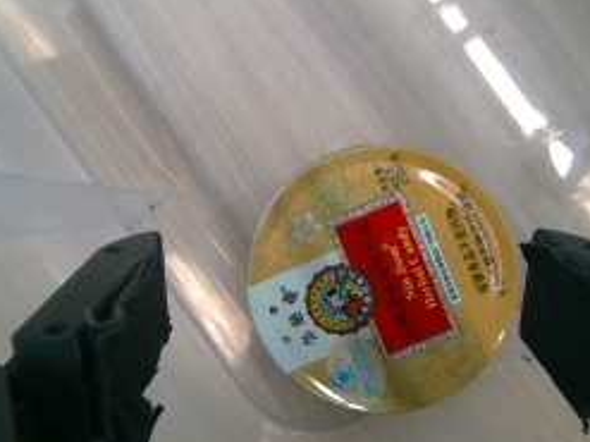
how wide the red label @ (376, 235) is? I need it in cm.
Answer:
1.4 cm
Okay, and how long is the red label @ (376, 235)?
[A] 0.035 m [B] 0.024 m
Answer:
[A] 0.035 m
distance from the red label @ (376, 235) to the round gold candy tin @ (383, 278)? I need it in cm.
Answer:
1.1 cm
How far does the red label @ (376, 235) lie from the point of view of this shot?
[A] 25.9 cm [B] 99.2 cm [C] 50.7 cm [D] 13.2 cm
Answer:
[D] 13.2 cm
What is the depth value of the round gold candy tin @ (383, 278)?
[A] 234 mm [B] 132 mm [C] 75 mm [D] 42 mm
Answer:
[B] 132 mm
